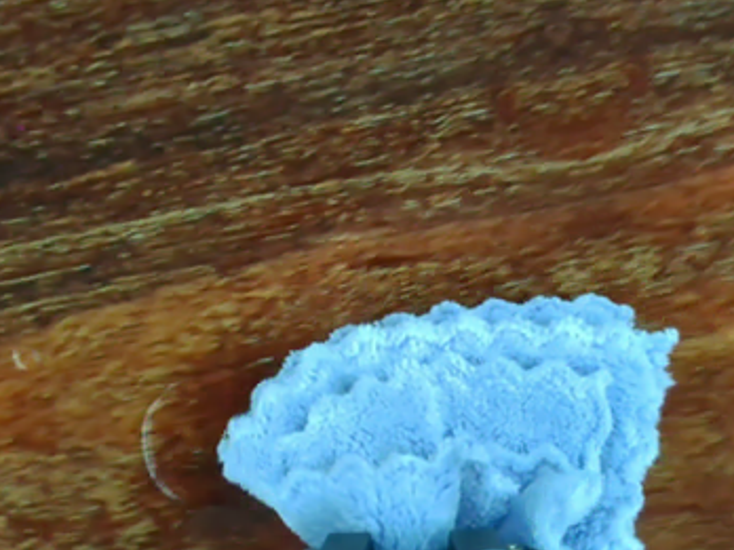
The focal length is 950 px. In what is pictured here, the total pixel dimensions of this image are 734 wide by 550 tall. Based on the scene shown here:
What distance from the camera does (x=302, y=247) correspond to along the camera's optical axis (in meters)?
0.283

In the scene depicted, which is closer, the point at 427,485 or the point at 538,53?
the point at 427,485

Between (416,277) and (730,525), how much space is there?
0.398 ft

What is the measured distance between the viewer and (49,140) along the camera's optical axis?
0.932 feet

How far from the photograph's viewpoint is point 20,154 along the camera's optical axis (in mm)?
284

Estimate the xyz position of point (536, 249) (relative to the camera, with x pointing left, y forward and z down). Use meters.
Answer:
(-0.051, 0.282, -0.008)

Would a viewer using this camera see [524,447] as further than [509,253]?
No

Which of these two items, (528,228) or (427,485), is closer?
(427,485)

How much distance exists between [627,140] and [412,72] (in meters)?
0.067

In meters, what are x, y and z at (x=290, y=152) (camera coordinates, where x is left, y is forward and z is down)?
(0.023, 0.283, -0.036)

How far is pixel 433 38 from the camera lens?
0.282m

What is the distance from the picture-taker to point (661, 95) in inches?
11.08

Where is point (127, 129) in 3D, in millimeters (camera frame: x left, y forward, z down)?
(70, 284, -42)

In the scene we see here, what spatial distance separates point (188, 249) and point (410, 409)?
0.116 m

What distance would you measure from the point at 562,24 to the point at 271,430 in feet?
0.509

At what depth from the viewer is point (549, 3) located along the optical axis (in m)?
0.282

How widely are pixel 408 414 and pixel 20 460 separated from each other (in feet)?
0.482

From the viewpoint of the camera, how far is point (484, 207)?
0.282 meters

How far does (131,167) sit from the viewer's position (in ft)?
0.933

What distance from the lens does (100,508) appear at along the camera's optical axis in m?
0.284
